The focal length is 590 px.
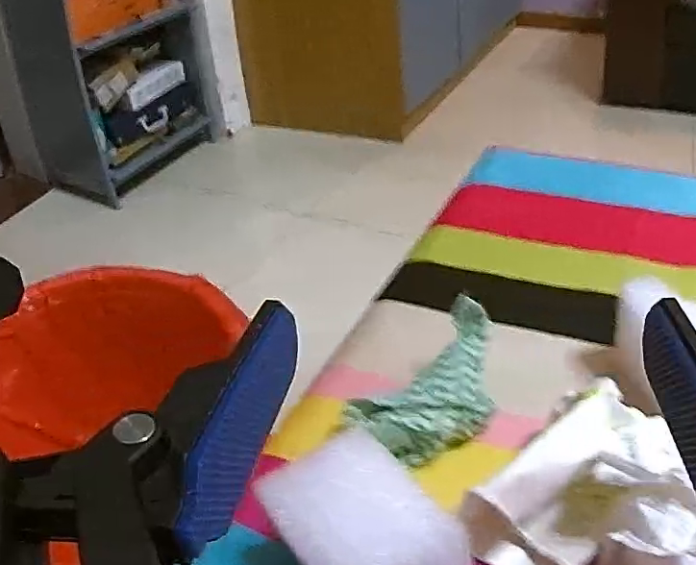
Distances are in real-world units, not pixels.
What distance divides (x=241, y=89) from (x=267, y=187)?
427 mm

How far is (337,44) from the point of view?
1429mm

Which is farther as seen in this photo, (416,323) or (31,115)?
(31,115)

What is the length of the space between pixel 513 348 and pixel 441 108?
4.787 feet

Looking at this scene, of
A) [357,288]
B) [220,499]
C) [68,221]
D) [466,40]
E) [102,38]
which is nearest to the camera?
[220,499]

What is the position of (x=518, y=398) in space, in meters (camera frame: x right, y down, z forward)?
(0.087, 0.063, 0.301)

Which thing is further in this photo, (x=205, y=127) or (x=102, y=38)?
(x=205, y=127)

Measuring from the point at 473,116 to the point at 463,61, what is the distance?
0.288 m

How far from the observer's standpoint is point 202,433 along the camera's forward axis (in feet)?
0.278

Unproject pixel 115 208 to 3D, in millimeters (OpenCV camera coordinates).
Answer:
(-587, -157, 1409)

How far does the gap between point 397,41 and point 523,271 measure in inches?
43.99

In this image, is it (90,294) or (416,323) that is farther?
(90,294)

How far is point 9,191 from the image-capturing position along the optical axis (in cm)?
157.9

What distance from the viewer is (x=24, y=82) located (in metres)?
1.361

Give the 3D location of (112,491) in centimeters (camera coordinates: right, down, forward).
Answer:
(-3.2, 2.9, 7.2)

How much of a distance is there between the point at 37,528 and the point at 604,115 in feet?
5.641

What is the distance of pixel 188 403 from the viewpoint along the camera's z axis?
0.091 metres

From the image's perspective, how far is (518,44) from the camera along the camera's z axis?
207.7 centimetres

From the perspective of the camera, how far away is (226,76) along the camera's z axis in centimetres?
158.7

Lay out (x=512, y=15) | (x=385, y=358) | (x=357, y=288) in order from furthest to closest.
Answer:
1. (x=512, y=15)
2. (x=357, y=288)
3. (x=385, y=358)

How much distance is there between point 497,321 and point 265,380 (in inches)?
10.27

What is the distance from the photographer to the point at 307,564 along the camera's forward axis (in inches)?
7.69

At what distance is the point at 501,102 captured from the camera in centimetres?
166.4
